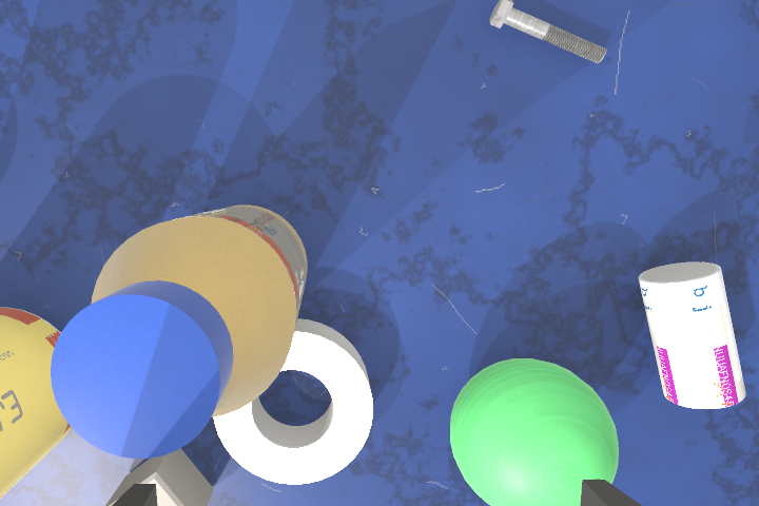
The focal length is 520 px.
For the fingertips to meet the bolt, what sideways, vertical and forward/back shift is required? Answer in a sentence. In the end effector's own frame, reaching the bolt takes a move of 75 mm to the right, 116 mm up and 110 mm forward.
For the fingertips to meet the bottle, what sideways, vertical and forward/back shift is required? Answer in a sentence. In the end effector's own frame, reaching the bottle takes a move of 34 mm to the left, 40 mm up and 9 mm back.
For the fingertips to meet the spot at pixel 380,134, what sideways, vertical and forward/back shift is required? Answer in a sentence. In the end effector's own frame, reaching the spot at pixel 380,134 takes a move of 15 mm to the right, 79 mm up and 117 mm forward.
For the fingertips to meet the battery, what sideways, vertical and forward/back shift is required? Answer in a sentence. In the end effector's own frame, reaching the battery takes a move of 126 mm to the right, 7 mm up and 87 mm forward.
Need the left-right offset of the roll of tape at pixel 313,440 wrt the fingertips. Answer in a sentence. The arm's lateral step to align the jaws with the roll of tape is 11 mm to the left.
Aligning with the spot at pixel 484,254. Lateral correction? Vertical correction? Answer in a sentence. In the wrist camera view, aligning the jaws with the spot at pixel 484,254 takes a move of 58 mm to the right and 31 mm up.
